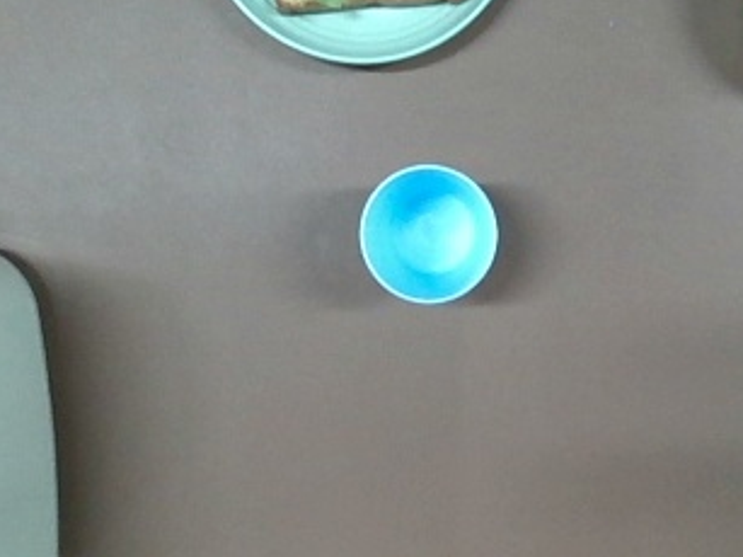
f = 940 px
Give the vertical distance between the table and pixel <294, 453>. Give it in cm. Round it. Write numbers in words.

zero centimetres

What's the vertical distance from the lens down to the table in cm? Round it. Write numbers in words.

sixty-one centimetres

